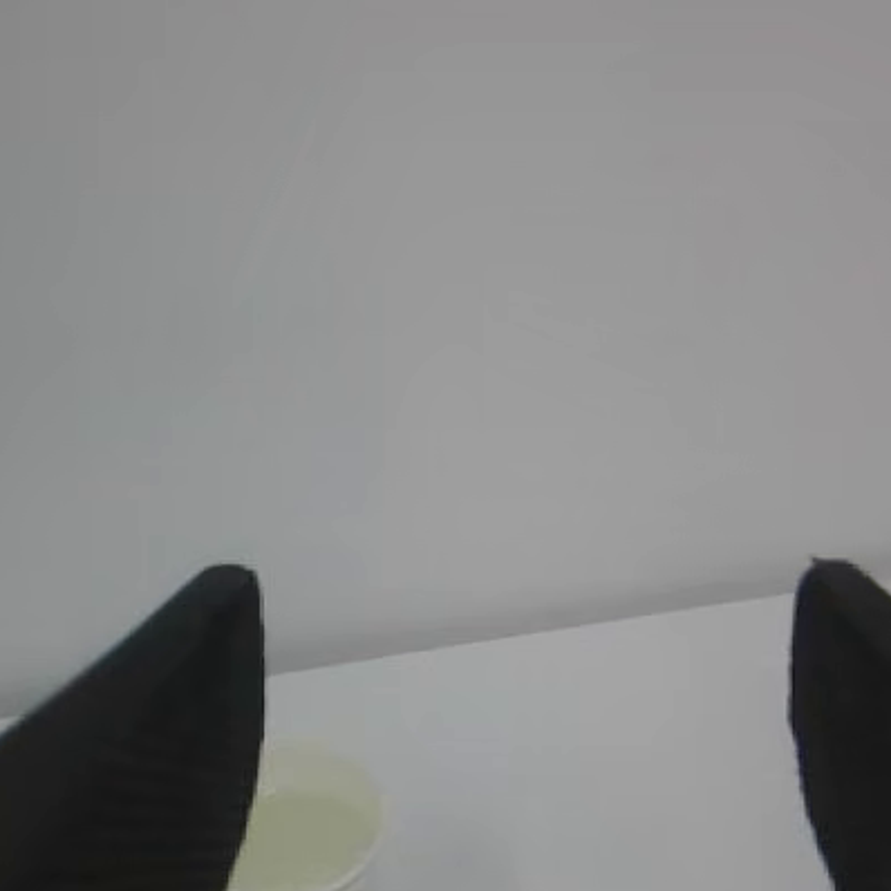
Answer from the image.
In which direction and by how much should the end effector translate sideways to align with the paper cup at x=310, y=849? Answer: left 7.2 centimetres
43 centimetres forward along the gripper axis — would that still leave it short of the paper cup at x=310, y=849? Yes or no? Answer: no
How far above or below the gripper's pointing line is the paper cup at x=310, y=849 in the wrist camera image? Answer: down 21.8 centimetres
